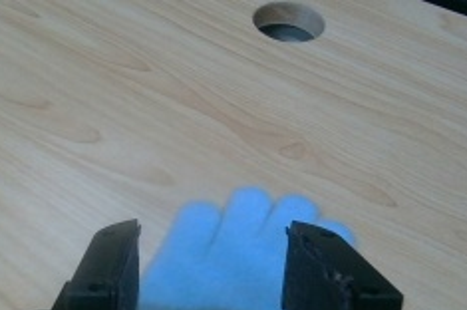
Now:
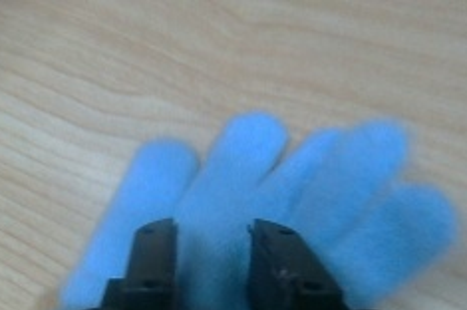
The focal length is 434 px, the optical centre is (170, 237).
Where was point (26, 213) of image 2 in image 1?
out of view
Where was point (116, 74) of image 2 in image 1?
out of view
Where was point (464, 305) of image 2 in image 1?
out of view
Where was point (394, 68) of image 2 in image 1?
out of view
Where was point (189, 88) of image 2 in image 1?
out of view
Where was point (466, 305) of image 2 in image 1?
out of view
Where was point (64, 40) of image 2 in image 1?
out of view
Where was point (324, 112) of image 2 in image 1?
out of view
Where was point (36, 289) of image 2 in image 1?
out of view
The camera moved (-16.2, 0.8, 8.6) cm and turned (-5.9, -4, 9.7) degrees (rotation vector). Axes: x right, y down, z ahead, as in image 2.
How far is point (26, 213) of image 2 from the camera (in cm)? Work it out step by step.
Same point in image 1: out of view, so can't triangulate
Depth ≈ 14.0 cm
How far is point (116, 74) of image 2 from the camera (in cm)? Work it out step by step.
Same point in image 1: out of view, so can't triangulate
Depth ≈ 16.2 cm
